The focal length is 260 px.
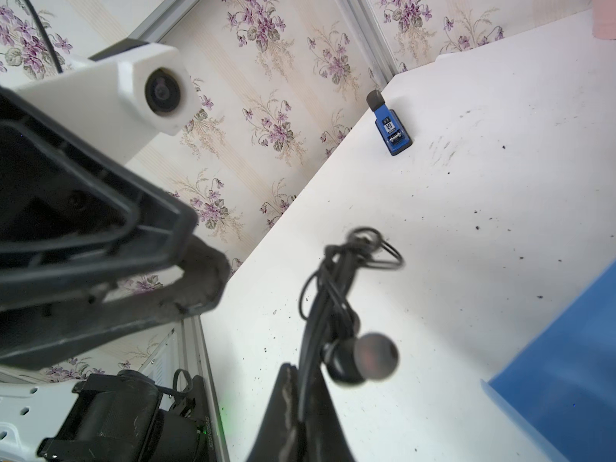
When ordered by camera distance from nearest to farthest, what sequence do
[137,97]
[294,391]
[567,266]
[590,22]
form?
[294,391], [137,97], [567,266], [590,22]

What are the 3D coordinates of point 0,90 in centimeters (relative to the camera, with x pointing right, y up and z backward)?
(-8.5, 3.6, -6.7)

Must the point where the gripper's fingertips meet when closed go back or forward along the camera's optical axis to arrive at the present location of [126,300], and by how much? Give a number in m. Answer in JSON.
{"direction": "back", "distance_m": 0.020}

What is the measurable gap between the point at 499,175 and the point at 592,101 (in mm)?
108

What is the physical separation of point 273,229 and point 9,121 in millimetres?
495

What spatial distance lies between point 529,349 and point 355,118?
635 millimetres

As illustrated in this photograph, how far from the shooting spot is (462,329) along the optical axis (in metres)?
0.227

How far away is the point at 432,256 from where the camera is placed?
28.7 centimetres

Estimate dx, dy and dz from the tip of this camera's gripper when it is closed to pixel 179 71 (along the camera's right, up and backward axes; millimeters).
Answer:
(-62, 128, -35)

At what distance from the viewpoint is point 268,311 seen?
1.329 ft

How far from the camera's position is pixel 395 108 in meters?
0.543

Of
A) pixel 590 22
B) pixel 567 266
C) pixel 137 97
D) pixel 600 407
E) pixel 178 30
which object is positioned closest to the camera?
pixel 137 97

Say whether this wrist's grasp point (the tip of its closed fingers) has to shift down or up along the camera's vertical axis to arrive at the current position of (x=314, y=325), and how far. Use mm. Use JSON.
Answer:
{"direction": "up", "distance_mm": 19}

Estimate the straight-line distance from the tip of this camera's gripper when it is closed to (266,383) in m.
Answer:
0.262

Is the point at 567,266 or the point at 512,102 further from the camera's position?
the point at 512,102

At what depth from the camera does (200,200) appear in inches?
21.95

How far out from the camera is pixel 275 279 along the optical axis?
447 millimetres

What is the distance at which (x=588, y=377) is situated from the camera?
0.167m

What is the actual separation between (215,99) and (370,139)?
329 mm

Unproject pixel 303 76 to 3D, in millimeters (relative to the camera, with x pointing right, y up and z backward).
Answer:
(-13, 336, -604)

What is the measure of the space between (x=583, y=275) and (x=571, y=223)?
0.047m

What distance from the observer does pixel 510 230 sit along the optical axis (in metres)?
0.253

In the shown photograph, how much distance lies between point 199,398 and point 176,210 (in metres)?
0.397

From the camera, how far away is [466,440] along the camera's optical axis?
18.4 centimetres

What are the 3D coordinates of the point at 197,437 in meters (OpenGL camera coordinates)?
(-0.135, -0.232, -0.307)

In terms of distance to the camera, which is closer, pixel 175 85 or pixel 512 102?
pixel 175 85
